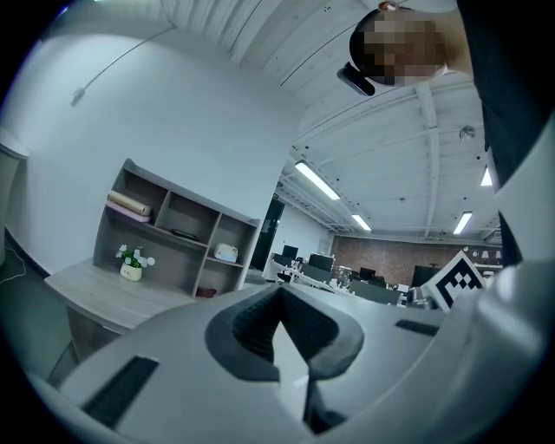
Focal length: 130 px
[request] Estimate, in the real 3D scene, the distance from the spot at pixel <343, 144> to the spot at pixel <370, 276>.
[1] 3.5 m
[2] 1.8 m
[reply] 1
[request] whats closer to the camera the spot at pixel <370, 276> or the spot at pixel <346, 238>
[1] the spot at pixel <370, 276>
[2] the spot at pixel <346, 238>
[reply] 1
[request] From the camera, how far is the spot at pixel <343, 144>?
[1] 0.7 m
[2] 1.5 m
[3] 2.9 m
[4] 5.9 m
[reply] 2
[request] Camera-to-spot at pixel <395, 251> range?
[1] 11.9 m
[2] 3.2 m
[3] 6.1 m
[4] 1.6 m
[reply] 2
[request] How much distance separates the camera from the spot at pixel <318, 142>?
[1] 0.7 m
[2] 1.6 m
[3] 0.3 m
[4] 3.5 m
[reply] 2
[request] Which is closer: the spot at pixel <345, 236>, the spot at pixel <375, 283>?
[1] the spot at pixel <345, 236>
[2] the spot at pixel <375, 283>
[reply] 2
